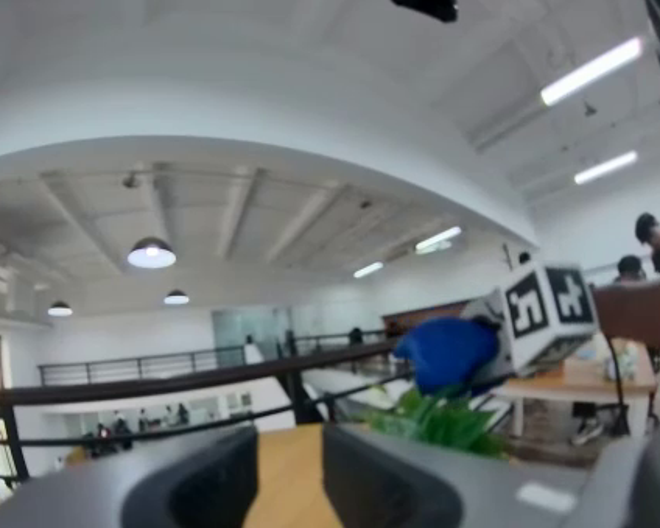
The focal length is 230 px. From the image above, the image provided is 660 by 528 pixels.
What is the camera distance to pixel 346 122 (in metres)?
1.730

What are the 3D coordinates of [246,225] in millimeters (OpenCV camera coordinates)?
(-1850, -927, 5136)

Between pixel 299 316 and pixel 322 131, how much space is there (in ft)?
20.379

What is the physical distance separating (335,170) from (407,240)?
210.42 inches

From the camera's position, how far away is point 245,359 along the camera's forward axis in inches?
236.67

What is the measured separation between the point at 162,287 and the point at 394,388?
623.4 cm

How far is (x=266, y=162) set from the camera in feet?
4.526

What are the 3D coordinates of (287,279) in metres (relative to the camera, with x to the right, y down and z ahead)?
(-1.358, 0.481, 7.424)

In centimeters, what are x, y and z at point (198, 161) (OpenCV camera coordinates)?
(-72.8, -62.6, 120.7)

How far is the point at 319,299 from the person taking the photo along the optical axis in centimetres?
751.8

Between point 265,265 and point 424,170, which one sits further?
point 265,265

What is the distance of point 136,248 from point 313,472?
8.794ft

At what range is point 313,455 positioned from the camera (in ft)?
1.744

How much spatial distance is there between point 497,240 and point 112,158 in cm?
692.9

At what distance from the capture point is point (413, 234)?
6.345 metres

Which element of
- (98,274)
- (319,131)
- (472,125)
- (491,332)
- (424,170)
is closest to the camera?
(491,332)

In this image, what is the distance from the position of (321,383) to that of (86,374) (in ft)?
20.390

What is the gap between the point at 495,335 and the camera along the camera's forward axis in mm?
272

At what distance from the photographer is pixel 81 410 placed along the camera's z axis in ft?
10.669

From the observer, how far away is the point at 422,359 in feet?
0.924

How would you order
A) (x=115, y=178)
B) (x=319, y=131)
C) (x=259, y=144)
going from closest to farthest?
1. (x=259, y=144)
2. (x=319, y=131)
3. (x=115, y=178)

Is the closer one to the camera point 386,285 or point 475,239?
point 475,239

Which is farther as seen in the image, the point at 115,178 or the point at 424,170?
the point at 115,178
